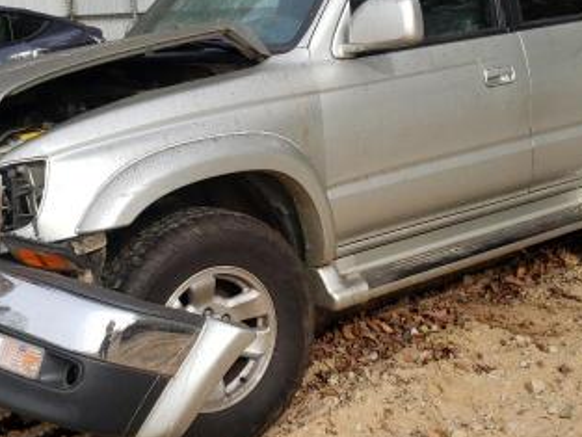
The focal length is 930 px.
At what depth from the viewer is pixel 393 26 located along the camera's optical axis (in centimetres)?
325

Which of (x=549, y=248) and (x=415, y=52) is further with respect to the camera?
(x=549, y=248)

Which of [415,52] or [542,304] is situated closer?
[415,52]

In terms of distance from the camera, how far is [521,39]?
155 inches

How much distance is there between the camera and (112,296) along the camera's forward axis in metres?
2.63

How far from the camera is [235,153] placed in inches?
119

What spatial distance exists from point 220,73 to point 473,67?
3.57ft

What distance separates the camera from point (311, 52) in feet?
11.0

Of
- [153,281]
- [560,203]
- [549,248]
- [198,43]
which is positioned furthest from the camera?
[549,248]

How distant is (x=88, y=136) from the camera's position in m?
2.81

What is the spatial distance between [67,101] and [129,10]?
50.8 ft

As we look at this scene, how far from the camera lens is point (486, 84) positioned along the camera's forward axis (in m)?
3.78

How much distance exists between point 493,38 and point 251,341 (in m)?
1.83

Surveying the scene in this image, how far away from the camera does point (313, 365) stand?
3.83m

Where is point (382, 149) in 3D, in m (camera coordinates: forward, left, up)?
(3.48, -0.34, 0.26)

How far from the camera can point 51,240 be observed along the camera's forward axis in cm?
274

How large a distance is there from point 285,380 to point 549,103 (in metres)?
1.77

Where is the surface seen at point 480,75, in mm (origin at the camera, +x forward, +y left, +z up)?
(3769, -769, 581)

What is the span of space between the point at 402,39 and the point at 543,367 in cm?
145

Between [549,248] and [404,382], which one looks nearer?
[404,382]

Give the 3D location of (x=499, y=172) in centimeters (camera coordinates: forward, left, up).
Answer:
(390, -87, 20)

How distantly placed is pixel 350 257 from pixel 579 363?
1062 mm

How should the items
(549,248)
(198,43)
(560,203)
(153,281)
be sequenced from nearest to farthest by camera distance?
(153,281) → (198,43) → (560,203) → (549,248)
